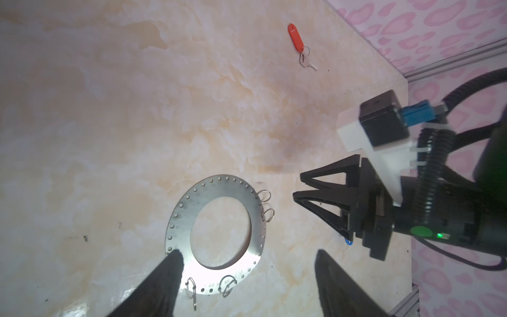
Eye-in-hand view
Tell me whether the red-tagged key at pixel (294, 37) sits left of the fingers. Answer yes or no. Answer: No.
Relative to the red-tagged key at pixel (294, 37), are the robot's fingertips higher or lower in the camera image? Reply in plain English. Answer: The robot's fingertips are lower in the camera image.
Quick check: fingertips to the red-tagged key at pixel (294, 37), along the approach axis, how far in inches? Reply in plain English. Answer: Projected onto the approach axis, the distance from the fingertips to the red-tagged key at pixel (294, 37) comes to 12.6 inches.
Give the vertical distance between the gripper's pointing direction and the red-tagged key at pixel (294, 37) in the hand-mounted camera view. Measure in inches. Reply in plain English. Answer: To line the gripper up with the red-tagged key at pixel (294, 37) in its own frame, it must move 5.0 inches up.
